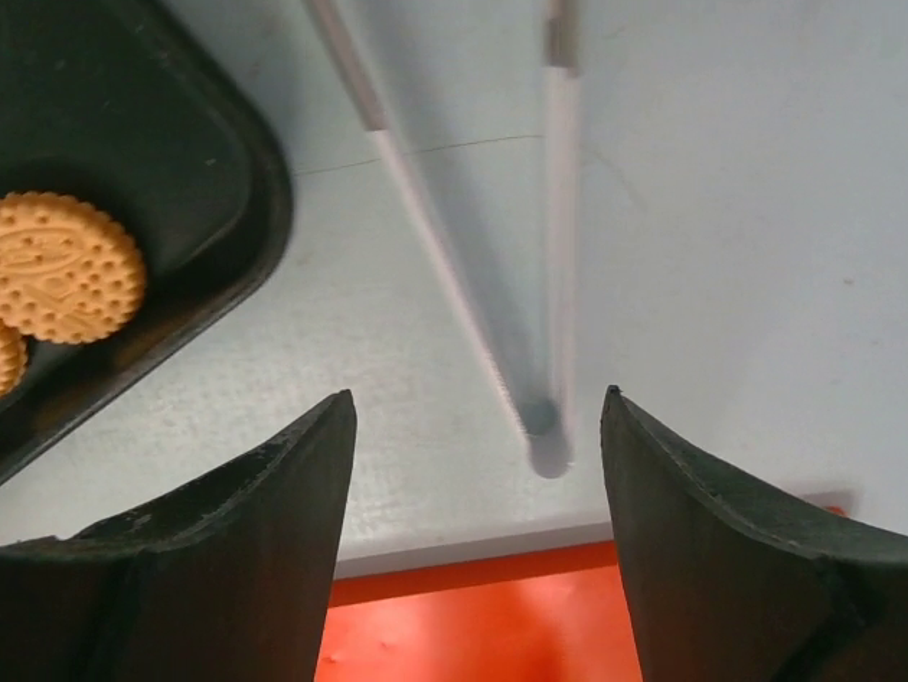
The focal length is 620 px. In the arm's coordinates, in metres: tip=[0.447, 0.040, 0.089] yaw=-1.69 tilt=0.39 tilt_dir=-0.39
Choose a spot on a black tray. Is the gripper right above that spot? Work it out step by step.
Black tray: at (48, 90)
Spot straight below the gripper: (453, 278)
Offset right in the image: about -0.109 m
Offset up in the image: about 0.063 m
Image right, in the arm's axes = (cos(yaw), sin(yaw)) = (cos(-1.69), sin(-1.69)) = (-0.119, -0.993)
Image up, in the arm's axes = (-sin(yaw), cos(yaw)) = (0.993, -0.119)
Move = offset right * image right + offset up * image up = -0.109 * (-0.119, -0.993) + 0.063 * (0.993, -0.119) = (0.076, 0.101) m
Goal = tip + move = (0.447, 0.040) + (0.076, 0.101) = (0.523, 0.141) m
Length of the move = sqrt(0.076^2 + 0.101^2) = 0.126 m
Lined up (within 0.02 m)? 0.126 >= 0.02, so no
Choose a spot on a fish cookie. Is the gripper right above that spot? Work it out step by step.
Fish cookie: at (52, 260)
Spot straight below the gripper: (453, 278)
Offset right in the image: about -0.118 m
Offset up in the image: about 0.018 m
Image right, in the arm's axes = (cos(yaw), sin(yaw)) = (cos(-1.69), sin(-1.69)) = (-0.119, -0.993)
Image up, in the arm's axes = (-sin(yaw), cos(yaw)) = (0.993, -0.119)
Move = offset right * image right + offset up * image up = -0.118 * (-0.119, -0.993) + 0.018 * (0.993, -0.119) = (0.032, 0.115) m
Goal = tip + move = (0.447, 0.040) + (0.032, 0.115) = (0.479, 0.155) m
Length of the move = sqrt(0.032^2 + 0.115^2) = 0.119 m
Lined up (within 0.02 m)? 0.119 >= 0.02, so no
